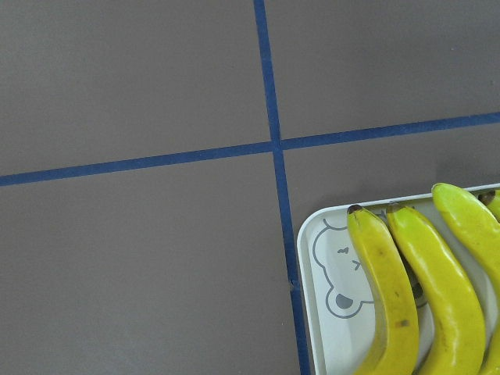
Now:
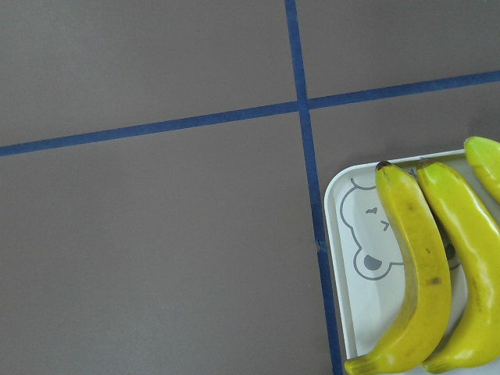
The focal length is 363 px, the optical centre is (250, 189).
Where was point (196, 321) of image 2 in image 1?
[168, 361]
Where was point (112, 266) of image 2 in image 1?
[81, 306]
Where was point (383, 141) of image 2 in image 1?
[355, 183]
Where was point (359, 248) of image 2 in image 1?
[331, 286]
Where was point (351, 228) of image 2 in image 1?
[323, 267]
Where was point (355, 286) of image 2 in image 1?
[327, 324]
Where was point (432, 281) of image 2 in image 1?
[400, 323]
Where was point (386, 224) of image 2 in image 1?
[357, 264]
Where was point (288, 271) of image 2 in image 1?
[261, 310]
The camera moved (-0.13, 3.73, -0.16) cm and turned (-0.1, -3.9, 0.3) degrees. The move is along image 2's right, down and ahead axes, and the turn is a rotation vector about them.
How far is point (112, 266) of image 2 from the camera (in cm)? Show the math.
Same point in image 1: (81, 306)
Lens distortion: small
With the camera's turn undone = (81, 306) rotated by (0.1, 3.9, -0.3) degrees = (111, 303)
Disparity in y = 303 - 266 = 37 px
Pixels from centre = 303 - 189 = 114 px
Depth = (focal length · move down - pixels from centre · move ahead) / disparity = (363 · 3.73 - 114 · (-0.16)) / 37 = (1353.99 - (-18.24)) / 37 = 1372.23 / 37 = 37.1 cm
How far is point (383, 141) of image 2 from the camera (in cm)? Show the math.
Same point in image 1: (355, 183)
Lens distortion: small
With the camera's turn undone = (355, 183) rotated by (0.1, 3.9, -0.3) degrees = (382, 182)
Disparity in y = 182 - 141 = 41 px
Pixels from centre = 182 - 189 = -7 px
Depth = (focal length · move down - pixels from centre · move ahead) / disparity = (363 · 3.73 - (-7) · (-0.16)) / 41 = (1353.99 - 1.12) / 41 = 1352.87 / 41 = 33.0 cm
